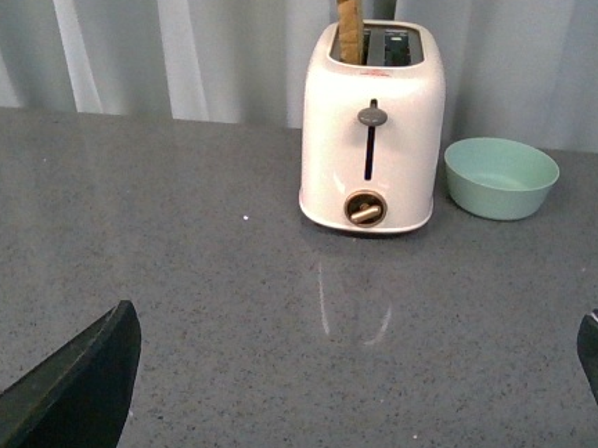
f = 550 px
> quick q: the point at 147,220 under 130 cm from the cam? Write 1 for yes and 0 for no.
1
> For this image, determine the depth of the point at 345,73. No need to be exact.
47 cm
> how far between the point at 170,112 and the point at 521,96
No need to be exact.
49 cm
> What distance separates the point at 521,96 from the camera? No need to be exact.
69 cm
